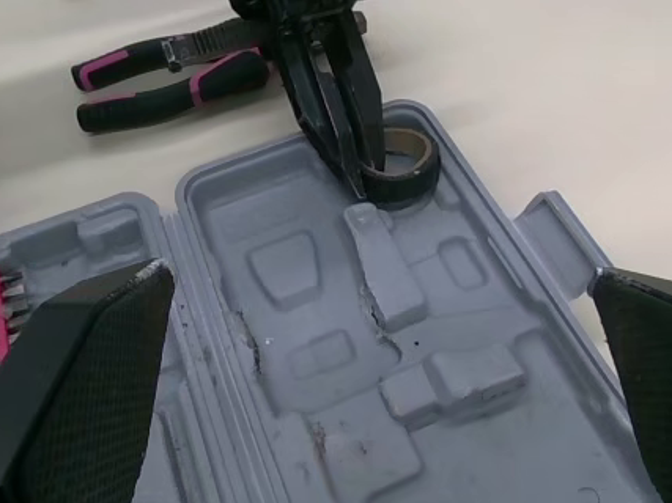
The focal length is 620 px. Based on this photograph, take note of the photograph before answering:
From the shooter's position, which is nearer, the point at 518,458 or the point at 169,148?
the point at 518,458

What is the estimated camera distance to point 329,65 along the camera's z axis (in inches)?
10.13

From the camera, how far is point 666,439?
8.1 centimetres

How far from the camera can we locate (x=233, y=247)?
0.854 ft

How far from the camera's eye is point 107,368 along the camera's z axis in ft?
0.242

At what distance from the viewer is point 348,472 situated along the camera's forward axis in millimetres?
207

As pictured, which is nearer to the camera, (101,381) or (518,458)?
(101,381)

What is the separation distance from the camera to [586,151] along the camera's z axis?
11.27 inches

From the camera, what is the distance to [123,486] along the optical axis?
0.079m

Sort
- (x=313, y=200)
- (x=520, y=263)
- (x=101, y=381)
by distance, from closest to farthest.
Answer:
(x=101, y=381) < (x=520, y=263) < (x=313, y=200)

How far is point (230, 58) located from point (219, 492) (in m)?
0.205

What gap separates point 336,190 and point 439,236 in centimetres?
5.1

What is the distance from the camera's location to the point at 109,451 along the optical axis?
74 millimetres

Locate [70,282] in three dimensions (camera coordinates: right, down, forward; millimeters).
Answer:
(-113, 13, 259)

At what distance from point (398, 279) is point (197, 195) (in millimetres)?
95

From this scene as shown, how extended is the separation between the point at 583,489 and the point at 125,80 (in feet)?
0.944

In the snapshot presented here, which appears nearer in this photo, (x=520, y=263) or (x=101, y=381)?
(x=101, y=381)

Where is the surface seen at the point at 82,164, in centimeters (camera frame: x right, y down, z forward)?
(-12.5, -4.3, 30.1)

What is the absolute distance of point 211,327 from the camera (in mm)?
224

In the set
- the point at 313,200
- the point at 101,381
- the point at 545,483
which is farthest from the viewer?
the point at 313,200

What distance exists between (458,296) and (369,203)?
0.053m

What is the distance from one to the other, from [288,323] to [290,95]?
97 millimetres

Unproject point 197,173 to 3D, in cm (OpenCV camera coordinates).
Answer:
(-5.9, -3.3, 26.1)
